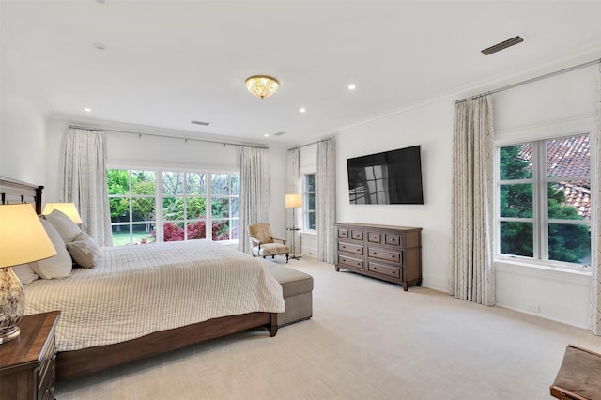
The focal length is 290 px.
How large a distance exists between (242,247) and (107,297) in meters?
4.60

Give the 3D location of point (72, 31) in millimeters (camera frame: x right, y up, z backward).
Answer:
(-2009, 1487, -2596)

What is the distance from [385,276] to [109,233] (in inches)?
193

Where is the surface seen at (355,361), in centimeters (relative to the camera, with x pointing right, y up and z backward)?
(46, -136, -249)

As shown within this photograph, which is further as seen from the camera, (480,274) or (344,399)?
(480,274)

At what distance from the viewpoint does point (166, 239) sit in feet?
20.2

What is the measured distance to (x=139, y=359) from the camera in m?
2.46

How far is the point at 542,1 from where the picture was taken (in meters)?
2.28

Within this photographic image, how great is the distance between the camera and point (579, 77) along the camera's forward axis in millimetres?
3105

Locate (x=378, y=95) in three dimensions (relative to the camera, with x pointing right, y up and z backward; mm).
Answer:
(1140, 1522, -4277)

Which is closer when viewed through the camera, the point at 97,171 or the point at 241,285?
the point at 241,285

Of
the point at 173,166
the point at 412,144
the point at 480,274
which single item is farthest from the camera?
the point at 173,166

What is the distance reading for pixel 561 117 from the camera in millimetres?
3242

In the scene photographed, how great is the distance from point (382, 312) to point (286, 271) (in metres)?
1.26

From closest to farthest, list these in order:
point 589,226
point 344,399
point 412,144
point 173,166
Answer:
point 344,399 < point 589,226 < point 412,144 < point 173,166

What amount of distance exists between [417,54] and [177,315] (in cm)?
344

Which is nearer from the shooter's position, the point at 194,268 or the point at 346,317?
the point at 194,268

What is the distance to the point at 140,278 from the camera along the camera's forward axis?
2461 mm

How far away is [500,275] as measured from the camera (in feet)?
12.2

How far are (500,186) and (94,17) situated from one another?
15.6ft

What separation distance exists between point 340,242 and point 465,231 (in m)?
2.23

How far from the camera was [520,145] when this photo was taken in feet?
12.1

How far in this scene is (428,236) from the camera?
15.1 feet
